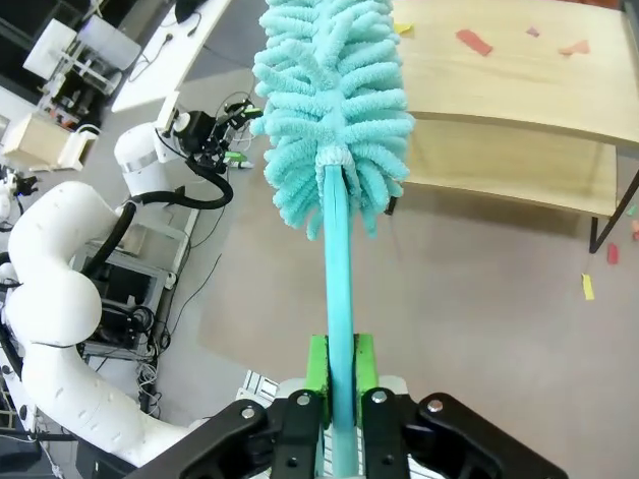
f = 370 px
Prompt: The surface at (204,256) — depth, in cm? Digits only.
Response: 224

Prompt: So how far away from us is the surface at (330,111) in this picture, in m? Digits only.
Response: 0.14

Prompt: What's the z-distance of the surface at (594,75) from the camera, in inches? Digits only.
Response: 10

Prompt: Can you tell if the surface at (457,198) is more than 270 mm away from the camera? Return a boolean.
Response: true

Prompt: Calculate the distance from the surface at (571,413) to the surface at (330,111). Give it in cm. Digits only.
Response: 58

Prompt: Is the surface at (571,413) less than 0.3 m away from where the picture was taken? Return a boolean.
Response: false

